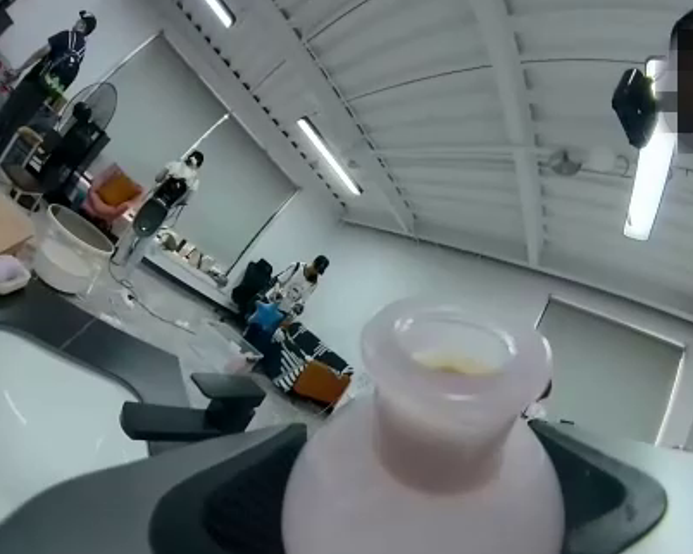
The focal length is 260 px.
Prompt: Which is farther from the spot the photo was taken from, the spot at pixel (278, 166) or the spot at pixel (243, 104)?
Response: the spot at pixel (278, 166)

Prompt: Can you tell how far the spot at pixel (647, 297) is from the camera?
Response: 1.40m

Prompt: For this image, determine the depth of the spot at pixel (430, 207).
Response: 3.22m

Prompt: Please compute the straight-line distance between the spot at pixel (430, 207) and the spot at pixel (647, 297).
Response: 2.71m

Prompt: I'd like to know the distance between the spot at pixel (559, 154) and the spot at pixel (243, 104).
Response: 4.23m

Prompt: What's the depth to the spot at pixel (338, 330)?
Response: 3.73m

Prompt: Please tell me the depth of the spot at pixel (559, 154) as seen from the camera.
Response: 1.14m

